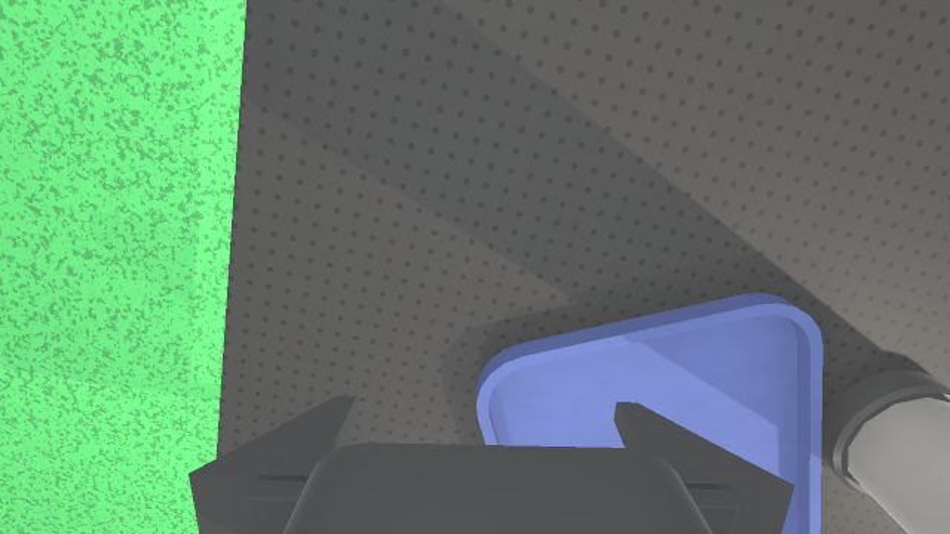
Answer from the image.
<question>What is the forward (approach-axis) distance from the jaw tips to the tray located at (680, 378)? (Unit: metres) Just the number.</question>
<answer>0.130</answer>
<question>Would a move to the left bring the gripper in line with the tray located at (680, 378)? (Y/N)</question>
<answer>N</answer>
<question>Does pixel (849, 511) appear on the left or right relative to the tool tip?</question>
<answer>right</answer>
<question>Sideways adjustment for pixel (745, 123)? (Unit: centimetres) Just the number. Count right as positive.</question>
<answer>+14.1</answer>
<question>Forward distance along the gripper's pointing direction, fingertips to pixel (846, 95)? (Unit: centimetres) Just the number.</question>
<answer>12.3</answer>
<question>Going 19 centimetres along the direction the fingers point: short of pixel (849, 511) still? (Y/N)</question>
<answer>N</answer>
